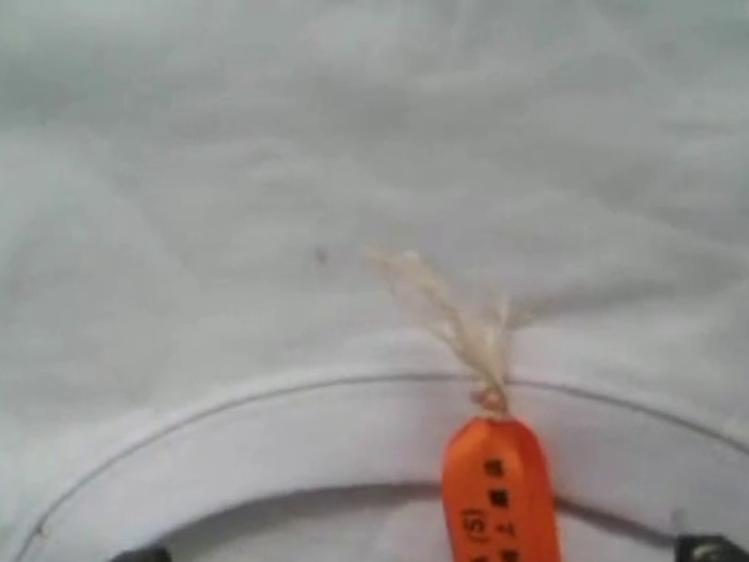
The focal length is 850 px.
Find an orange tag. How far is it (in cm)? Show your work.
Location: (501, 516)
Endpoints: (455, 558), (557, 546)
Apparent size = sqrt((557 - 455)^2 + (558 - 546)^2) = 103 px
Physical size: about 1.7 cm
Depth = focal length * physical size / apparent size = 850 * 1.7 / 103 = 14.0 cm
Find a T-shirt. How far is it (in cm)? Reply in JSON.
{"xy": [134, 342], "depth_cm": 16.0}
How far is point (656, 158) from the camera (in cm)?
13.2
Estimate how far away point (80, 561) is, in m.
0.159
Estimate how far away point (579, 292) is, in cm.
13.8
